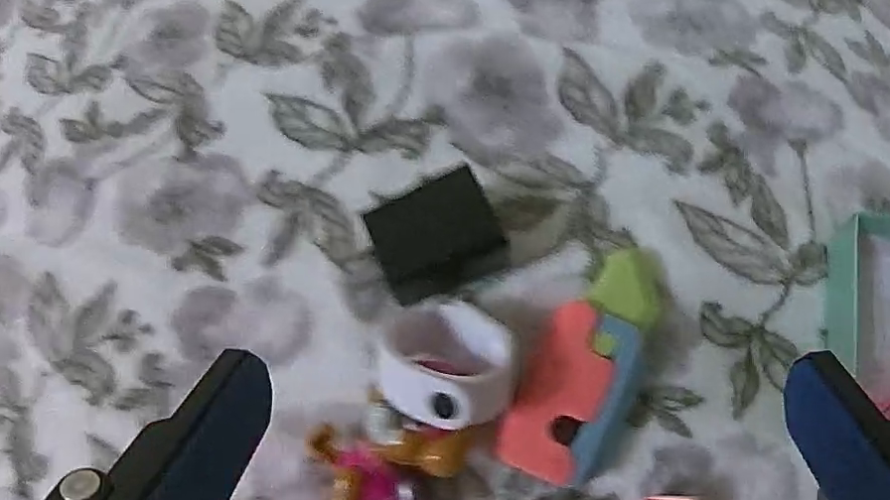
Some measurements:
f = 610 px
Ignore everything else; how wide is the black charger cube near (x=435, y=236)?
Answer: 5.0 centimetres
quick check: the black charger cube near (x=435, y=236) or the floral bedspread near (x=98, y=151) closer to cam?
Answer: the black charger cube
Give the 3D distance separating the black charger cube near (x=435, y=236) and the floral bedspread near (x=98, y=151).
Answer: 20.9 centimetres
